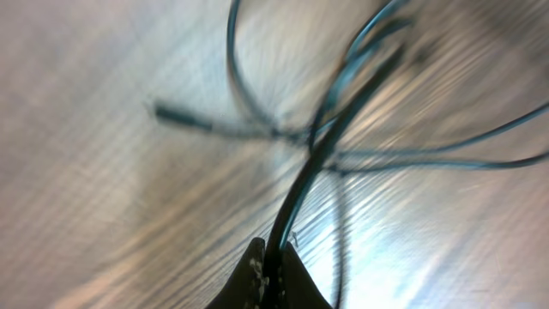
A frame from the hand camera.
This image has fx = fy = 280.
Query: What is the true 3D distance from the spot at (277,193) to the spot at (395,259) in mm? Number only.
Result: 106
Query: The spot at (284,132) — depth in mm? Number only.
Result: 188
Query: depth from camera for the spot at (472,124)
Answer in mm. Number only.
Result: 211
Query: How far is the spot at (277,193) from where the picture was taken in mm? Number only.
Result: 191
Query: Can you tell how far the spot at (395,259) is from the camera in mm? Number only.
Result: 210
